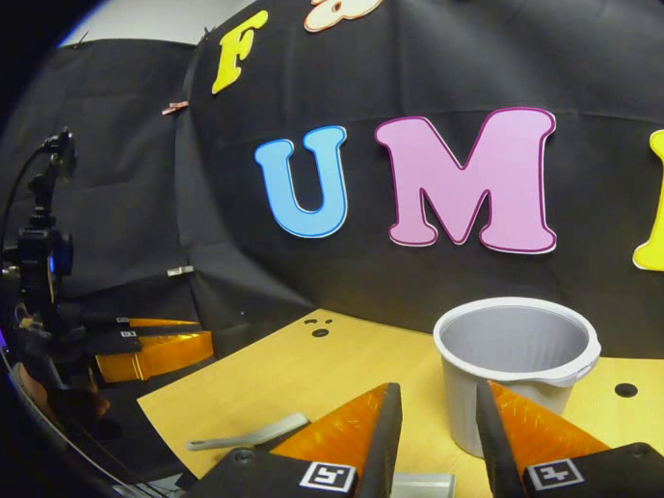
(1) Say whether the spot at pixel (659,242) is located less than 20 cm from the camera that shot this.
Options: No | Yes
Solution: No
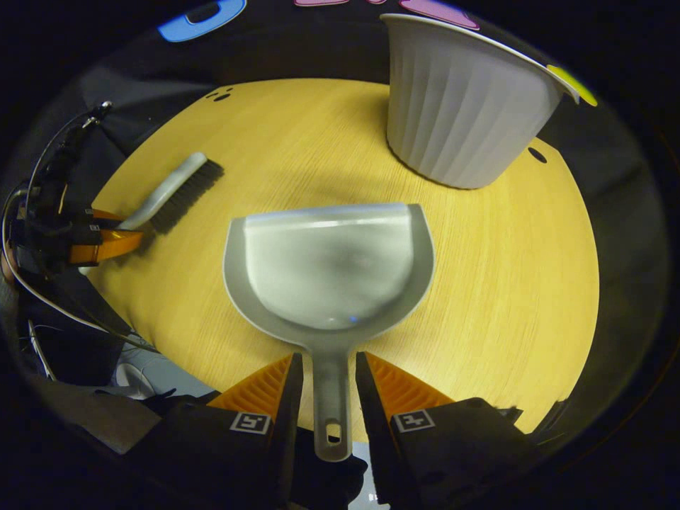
(2) Say whether the spot at pixel (205,151) is located less than 70 cm from the camera that shot this.
Options: No | Yes
Solution: Yes
